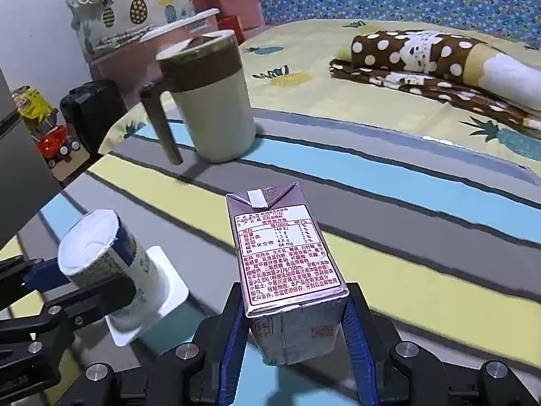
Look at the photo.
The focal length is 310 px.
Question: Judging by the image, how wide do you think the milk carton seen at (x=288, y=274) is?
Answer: About 3.6 centimetres.

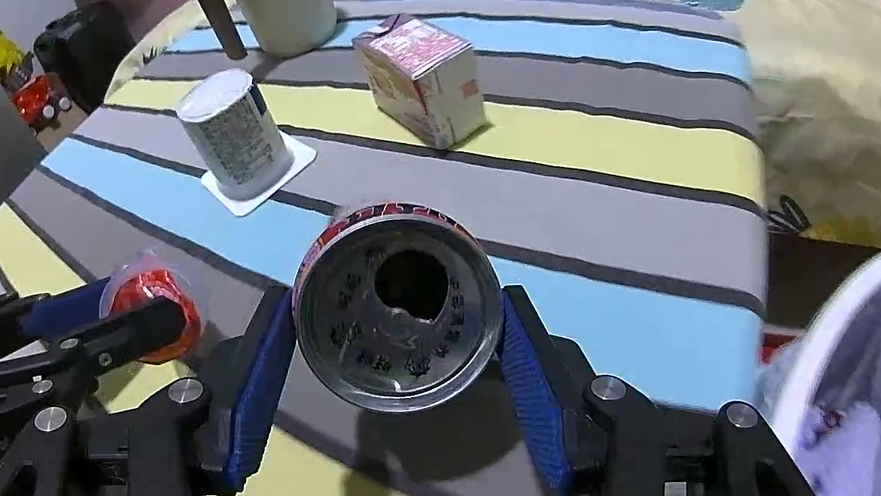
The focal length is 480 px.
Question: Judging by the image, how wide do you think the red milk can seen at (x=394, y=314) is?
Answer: About 5.0 centimetres.

